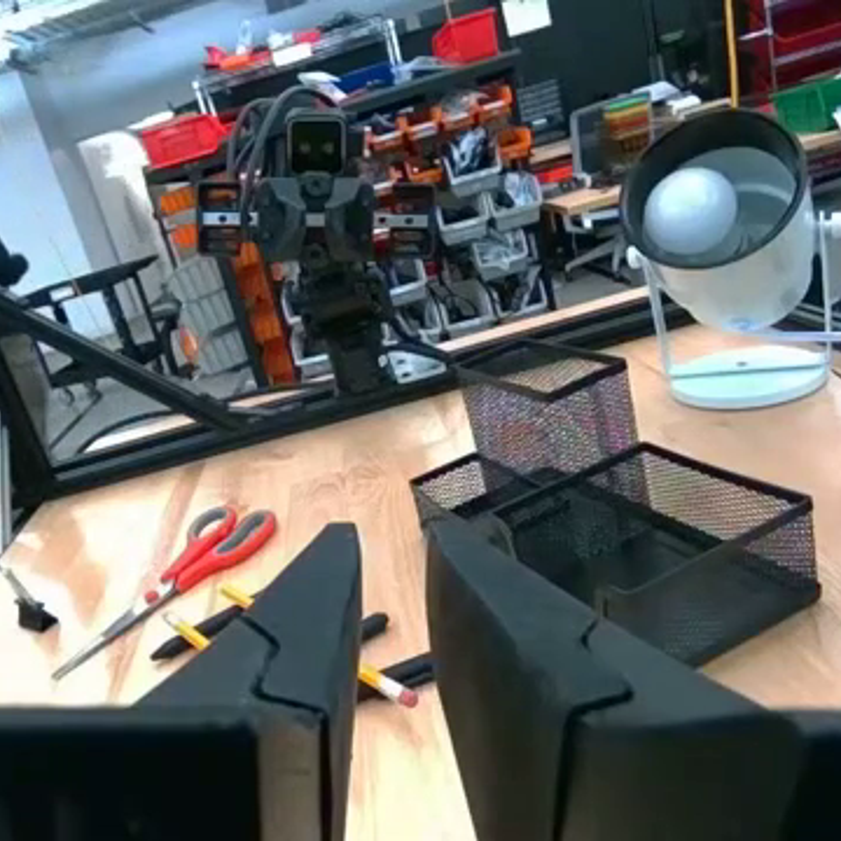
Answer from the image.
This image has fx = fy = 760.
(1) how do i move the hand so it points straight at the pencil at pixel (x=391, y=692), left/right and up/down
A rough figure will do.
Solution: Right by 1 inch / down by 7 inches
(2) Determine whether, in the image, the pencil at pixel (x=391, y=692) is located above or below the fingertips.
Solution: Below
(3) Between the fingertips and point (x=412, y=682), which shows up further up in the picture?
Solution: The fingertips
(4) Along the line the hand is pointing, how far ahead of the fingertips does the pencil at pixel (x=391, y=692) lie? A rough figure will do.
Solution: About 7 inches
